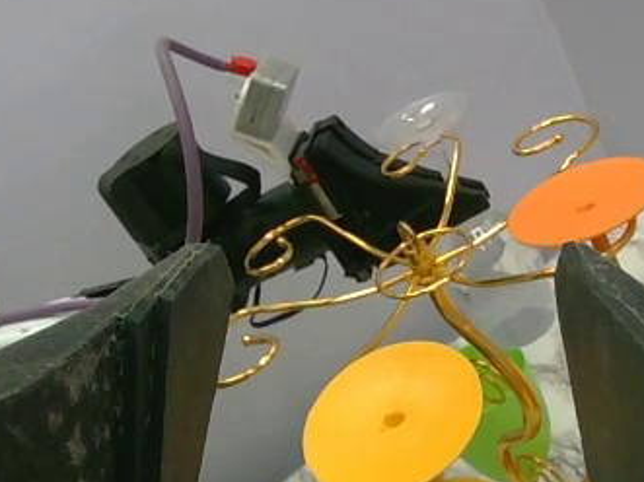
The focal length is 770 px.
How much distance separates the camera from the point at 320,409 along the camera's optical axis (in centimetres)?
32.1

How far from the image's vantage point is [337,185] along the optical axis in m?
0.497

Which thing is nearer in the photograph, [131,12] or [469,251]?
[469,251]

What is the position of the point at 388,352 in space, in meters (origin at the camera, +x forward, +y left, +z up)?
(0.328, -0.029, -0.047)

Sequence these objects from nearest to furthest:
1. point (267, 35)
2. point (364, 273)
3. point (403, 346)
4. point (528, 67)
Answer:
point (403, 346) → point (364, 273) → point (267, 35) → point (528, 67)

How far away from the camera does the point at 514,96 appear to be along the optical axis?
37.46 inches

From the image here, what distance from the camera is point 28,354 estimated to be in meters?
0.097

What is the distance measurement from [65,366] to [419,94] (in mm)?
839

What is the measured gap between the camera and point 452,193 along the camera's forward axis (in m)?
0.497

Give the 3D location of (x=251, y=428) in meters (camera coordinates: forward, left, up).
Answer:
(0.892, 0.075, -0.207)

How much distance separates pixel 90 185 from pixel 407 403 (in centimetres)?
54.4

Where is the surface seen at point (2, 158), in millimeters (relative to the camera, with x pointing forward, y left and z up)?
(737, 291, 78)

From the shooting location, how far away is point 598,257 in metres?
0.124

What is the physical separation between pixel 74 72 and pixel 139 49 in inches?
2.52

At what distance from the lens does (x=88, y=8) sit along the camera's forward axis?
73.9cm

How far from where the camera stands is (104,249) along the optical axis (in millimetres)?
789

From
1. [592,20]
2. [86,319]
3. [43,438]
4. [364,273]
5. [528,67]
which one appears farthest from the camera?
[528,67]

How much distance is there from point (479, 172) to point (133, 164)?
0.562 m

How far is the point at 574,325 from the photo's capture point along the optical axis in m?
0.129

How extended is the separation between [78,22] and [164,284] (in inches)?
26.89

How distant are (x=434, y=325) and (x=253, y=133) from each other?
53.8 centimetres

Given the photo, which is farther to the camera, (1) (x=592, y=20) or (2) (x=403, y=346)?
(1) (x=592, y=20)

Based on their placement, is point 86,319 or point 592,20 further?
point 592,20
